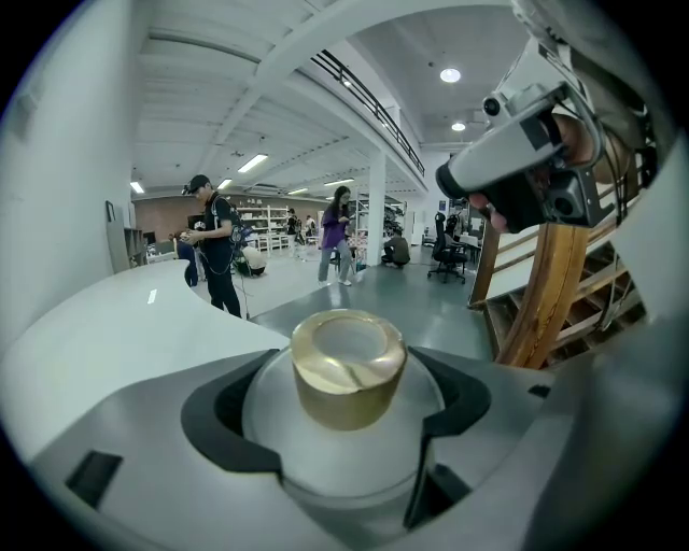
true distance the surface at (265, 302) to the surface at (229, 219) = 1.44 metres
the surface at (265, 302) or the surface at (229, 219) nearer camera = the surface at (229, 219)
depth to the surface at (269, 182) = 5.46 metres
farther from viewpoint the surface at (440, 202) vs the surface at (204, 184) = the surface at (440, 202)
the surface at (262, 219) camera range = 5.63 metres
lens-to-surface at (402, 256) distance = 3.23 metres
